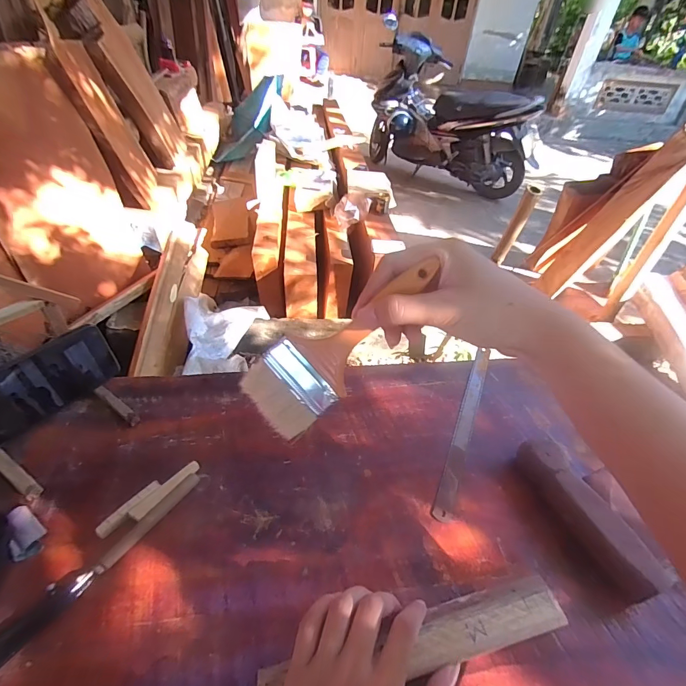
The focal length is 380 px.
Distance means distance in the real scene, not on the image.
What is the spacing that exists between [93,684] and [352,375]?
0.387m

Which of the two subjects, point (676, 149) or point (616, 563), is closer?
point (616, 563)

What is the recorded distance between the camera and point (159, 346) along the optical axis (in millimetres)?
1511

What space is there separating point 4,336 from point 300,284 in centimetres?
103.8

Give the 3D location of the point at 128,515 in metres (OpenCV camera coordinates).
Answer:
(-0.205, 0.165, 0.360)

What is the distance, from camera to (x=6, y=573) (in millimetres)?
326

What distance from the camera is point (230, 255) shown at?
227.4 centimetres

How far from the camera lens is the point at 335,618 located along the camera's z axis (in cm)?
27.6

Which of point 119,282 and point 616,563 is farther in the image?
point 119,282

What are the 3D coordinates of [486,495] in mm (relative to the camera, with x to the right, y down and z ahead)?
(157, 167, 411)

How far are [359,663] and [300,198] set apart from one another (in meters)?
2.259

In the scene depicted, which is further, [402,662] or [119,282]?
[119,282]

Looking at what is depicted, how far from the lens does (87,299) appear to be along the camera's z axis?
5.831 ft

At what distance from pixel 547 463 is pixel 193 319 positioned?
144.6 centimetres

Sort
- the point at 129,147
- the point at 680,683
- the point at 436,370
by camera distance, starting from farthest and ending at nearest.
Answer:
the point at 129,147
the point at 436,370
the point at 680,683

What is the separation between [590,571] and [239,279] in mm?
2007

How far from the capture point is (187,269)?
176.1cm

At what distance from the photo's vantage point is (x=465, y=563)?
1.175 ft

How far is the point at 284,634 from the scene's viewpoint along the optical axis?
1.019 feet

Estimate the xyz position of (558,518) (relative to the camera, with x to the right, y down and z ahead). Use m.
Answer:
(0.223, 0.182, 0.388)

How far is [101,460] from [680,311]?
2479 millimetres

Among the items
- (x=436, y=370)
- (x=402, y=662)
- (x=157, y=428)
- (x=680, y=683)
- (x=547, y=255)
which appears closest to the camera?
(x=402, y=662)

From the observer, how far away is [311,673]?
256 mm
